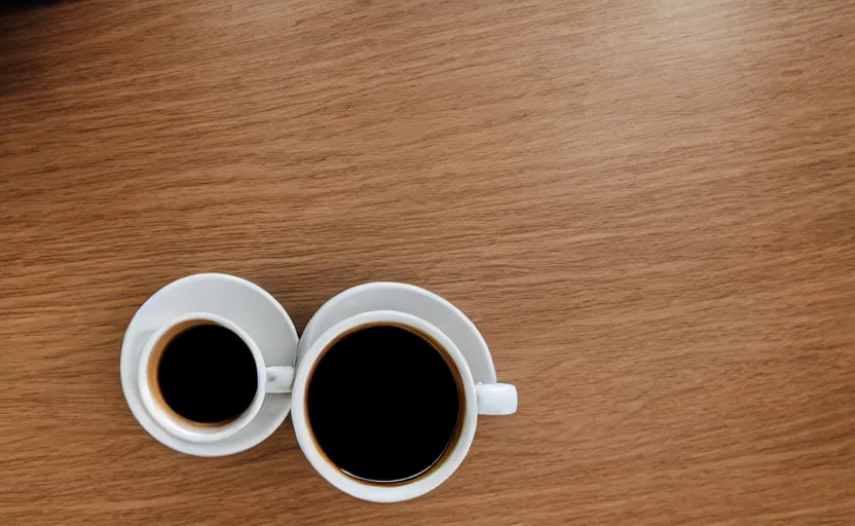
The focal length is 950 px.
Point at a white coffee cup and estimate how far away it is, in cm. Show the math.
Pixel: (463, 431)
Endpoints: (291, 413), (515, 407)
Size in the image = √((515 - 291)² + (413 - 407)²) = 224 px
Physical size ≈ 12.0 cm
Distance from the camera = focal length · physical size / size in the image = 950 · 12.0 / 224 = 50.9 cm
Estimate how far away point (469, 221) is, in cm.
58.6
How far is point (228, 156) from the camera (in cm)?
58.3
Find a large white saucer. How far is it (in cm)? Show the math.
Pixel: (408, 306)
Endpoints: (326, 302), (486, 343)
Size in the image = √((486 - 326)² + (343 - 302)²) = 165 px
Physical size ≈ 9.7 cm
Distance from the camera = focal length · physical size / size in the image = 950 · 9.7 / 165 = 55.8 cm
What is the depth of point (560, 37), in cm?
58.4
